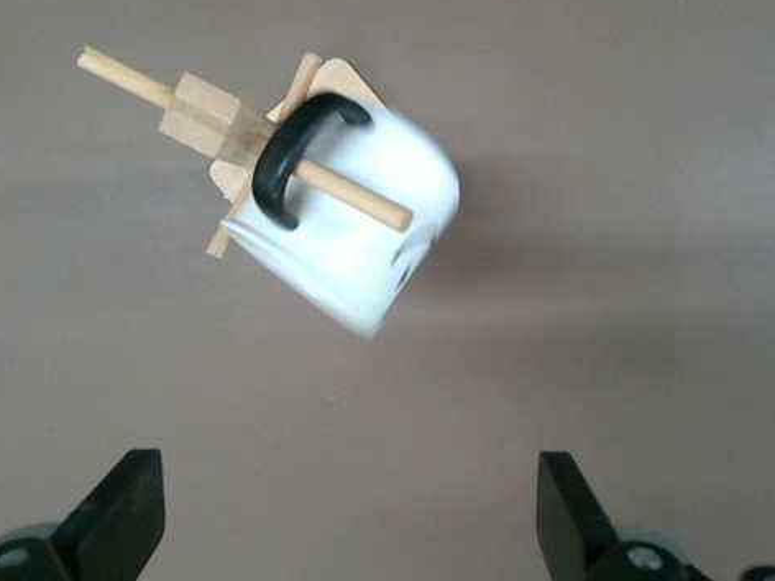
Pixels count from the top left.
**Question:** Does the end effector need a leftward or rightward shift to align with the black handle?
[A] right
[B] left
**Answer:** B

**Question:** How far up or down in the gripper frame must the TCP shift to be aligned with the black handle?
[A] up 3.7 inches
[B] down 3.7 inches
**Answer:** A

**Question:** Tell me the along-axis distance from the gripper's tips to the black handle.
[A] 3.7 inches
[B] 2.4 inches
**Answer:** A

